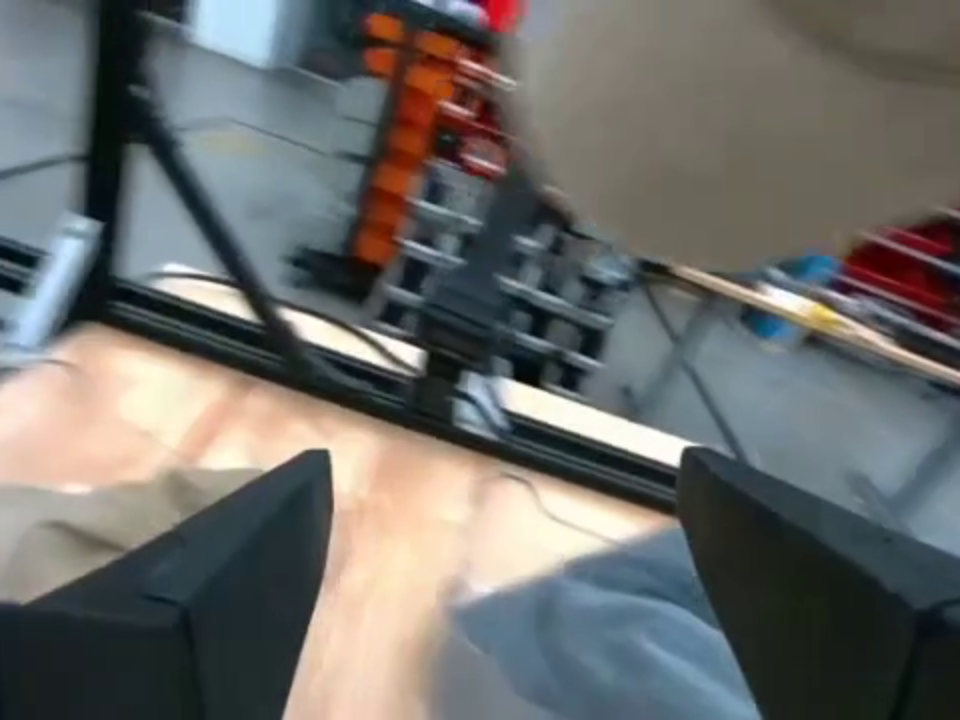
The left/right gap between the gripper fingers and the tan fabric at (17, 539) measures 28.8 cm to the left.
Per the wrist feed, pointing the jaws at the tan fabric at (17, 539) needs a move down.
